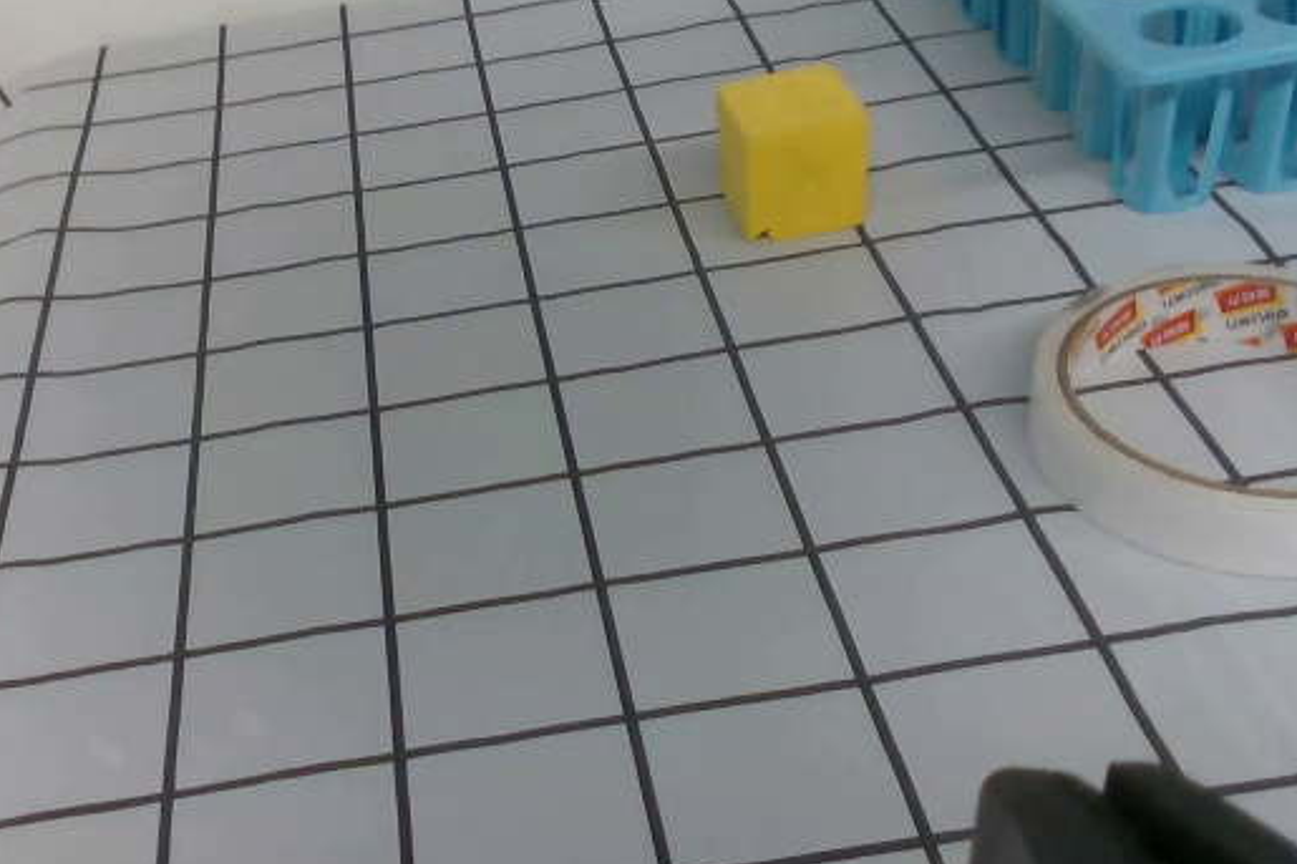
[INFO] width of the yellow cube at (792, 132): 4.6 cm.
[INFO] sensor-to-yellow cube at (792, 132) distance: 44.8 cm.
